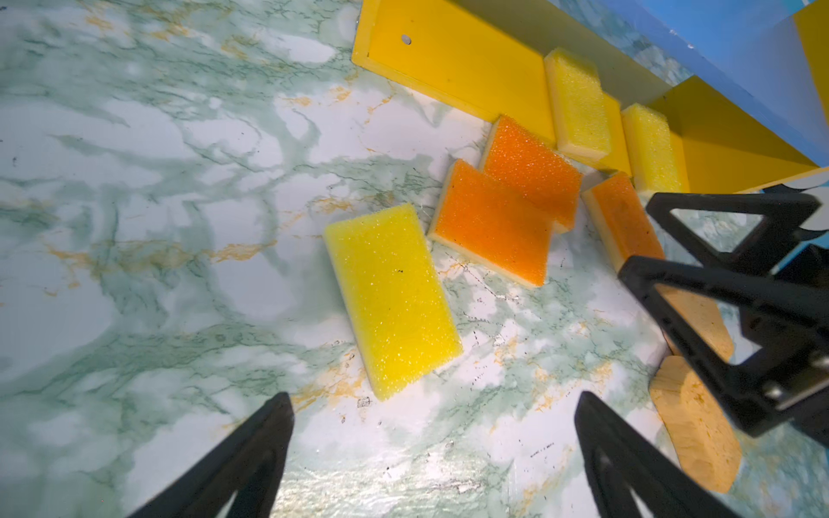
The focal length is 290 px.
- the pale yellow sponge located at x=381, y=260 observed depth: 21.2 centimetres.
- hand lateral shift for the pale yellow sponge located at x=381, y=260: Left 3.4 centimetres.
